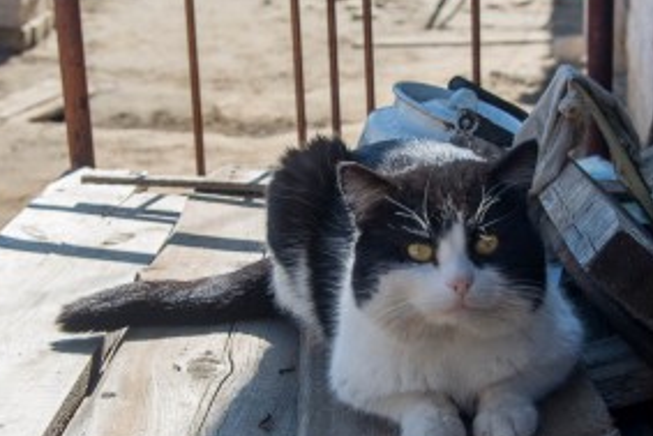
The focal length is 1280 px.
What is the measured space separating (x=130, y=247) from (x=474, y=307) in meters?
1.54

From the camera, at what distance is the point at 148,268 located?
130 inches

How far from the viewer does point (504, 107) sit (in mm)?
3619

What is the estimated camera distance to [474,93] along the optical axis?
3.48 metres

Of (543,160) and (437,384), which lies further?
(543,160)

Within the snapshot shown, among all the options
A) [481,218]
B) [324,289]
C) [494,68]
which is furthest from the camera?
[494,68]

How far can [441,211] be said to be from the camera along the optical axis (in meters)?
2.27

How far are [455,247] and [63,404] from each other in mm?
913

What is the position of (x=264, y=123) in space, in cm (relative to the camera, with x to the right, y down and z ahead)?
(-33, -50, 682)

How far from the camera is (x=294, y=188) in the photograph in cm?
290

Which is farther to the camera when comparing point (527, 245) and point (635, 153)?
point (635, 153)

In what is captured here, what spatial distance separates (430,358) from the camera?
2.30 meters

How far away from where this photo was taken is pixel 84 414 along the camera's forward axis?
2638 mm

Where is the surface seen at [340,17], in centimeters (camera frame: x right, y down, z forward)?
(10, -149, 956)

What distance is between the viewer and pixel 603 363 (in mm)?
2488

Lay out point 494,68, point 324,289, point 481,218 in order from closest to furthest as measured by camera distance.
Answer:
point 481,218
point 324,289
point 494,68

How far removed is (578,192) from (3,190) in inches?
154

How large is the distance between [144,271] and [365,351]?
1.09 m

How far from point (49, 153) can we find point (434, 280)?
4.60m

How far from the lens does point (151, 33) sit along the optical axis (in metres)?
9.24

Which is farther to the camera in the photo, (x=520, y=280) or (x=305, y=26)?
(x=305, y=26)

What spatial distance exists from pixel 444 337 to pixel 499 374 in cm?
12

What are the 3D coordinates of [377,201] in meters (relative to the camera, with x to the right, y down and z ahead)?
(0.09, -0.03, 2.33)
